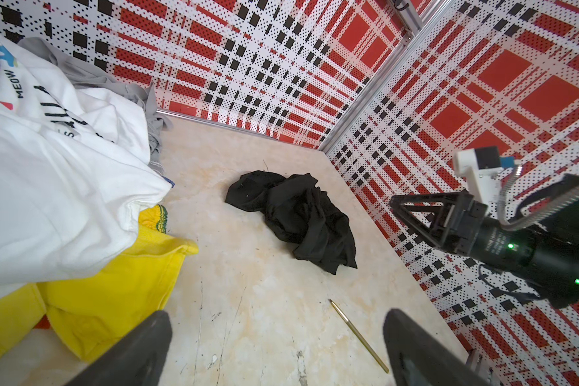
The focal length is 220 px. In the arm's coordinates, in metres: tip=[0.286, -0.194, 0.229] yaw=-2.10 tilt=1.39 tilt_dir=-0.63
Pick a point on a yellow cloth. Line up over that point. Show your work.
Yellow cloth: pixel (110, 291)
Going straight down, the gripper lands: below the picture
Offset right in the picture ~ -0.093 m
Offset up in the picture ~ 0.088 m
Picture right, in the arm's axes = (cos(yaw), sin(yaw)) = (cos(-2.10), sin(-2.10)) = (-0.505, -0.863)
Picture up, in the arm's axes = (-sin(yaw), cos(yaw)) = (0.863, -0.505)
Move = offset right * picture right + offset up * picture up = -0.093 * (-0.505, -0.863) + 0.088 * (0.863, -0.505) = (0.123, 0.036) m
Goal = tip + move = (0.286, -0.194) + (0.123, 0.036) = (0.409, -0.158) m
Distance to move = sqrt(0.123**2 + 0.036**2) = 0.128 m
Already lined up (within 0.02 m)? 0.128 >= 0.02, so no
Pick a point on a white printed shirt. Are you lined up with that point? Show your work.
White printed shirt: pixel (41, 164)
Going straight down, the gripper lands: below the picture
Offset right in the picture ~ -0.167 m
Offset up in the picture ~ 0.118 m
Picture right, in the arm's axes = (cos(yaw), sin(yaw)) = (cos(-2.10), sin(-2.10)) = (-0.505, -0.863)
Picture up, in the arm's axes = (-sin(yaw), cos(yaw)) = (0.863, -0.505)
Move = offset right * picture right + offset up * picture up = -0.167 * (-0.505, -0.863) + 0.118 * (0.863, -0.505) = (0.186, 0.085) m
Goal = tip + move = (0.286, -0.194) + (0.186, 0.085) = (0.472, -0.109) m
Distance to move = sqrt(0.186**2 + 0.085**2) = 0.205 m
Lined up (within 0.02 m)? 0.205 >= 0.02, so no
